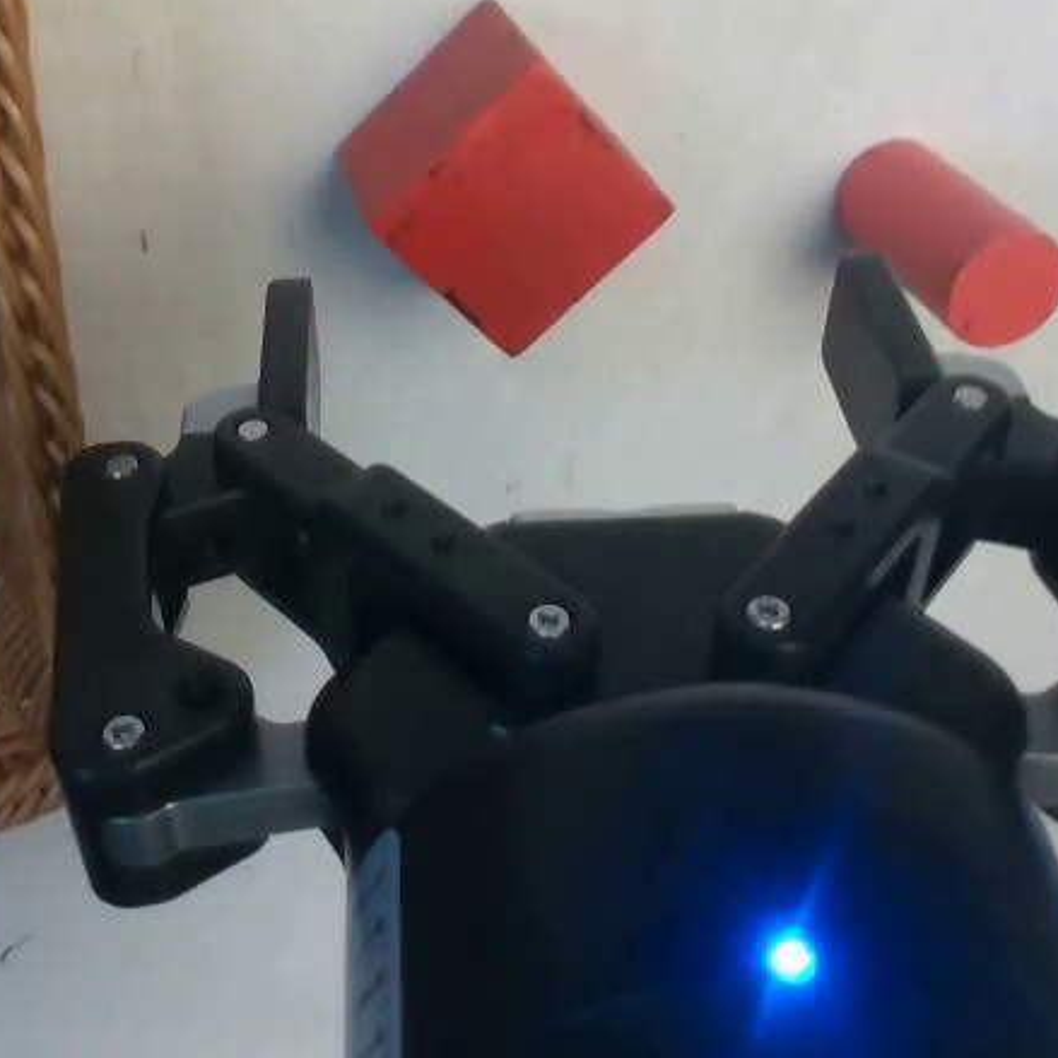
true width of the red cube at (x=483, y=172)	6.5 cm
